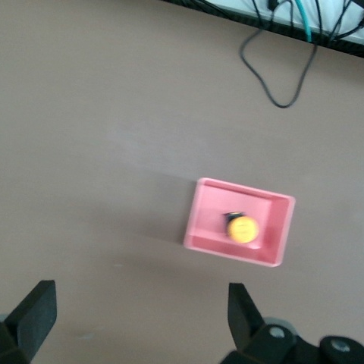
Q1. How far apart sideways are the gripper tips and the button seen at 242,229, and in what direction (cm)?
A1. 12.6 right

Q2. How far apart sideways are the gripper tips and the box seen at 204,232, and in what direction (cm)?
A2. 8.4 right

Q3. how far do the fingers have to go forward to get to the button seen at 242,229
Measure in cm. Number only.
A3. 25.5

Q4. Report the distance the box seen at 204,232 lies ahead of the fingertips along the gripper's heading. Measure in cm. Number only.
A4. 33.3

